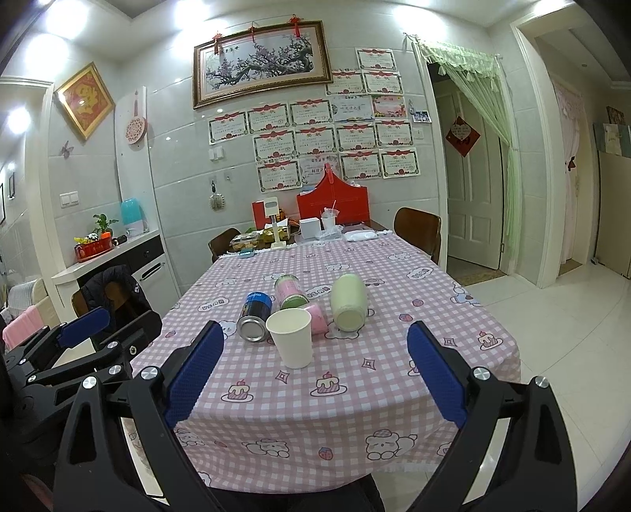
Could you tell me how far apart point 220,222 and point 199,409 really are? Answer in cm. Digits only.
147
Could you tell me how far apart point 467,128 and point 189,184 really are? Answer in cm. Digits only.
254
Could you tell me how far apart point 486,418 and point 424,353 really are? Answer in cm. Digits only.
5
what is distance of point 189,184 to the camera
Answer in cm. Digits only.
151
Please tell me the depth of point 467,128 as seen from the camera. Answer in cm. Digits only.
183
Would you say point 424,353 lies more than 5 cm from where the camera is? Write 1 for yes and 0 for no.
1
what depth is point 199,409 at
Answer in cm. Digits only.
30
